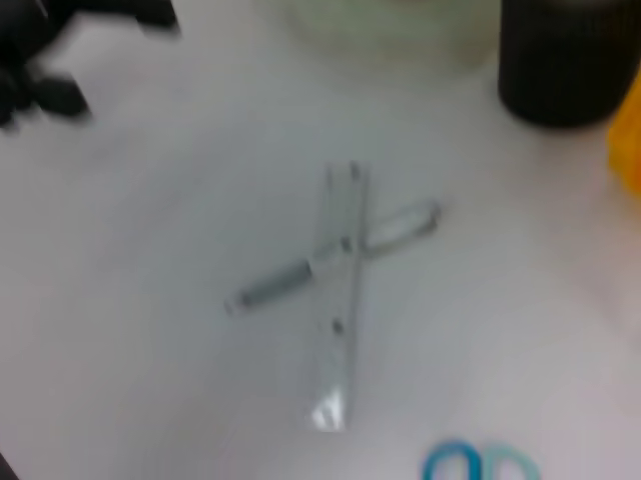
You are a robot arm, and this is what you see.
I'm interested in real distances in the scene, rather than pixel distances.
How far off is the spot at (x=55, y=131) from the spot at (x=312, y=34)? 21.2 cm.
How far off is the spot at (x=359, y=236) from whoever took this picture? 35.8 cm.
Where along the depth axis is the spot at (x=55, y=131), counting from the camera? 47.4 cm.
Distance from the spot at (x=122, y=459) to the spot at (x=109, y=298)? 10.1 cm.
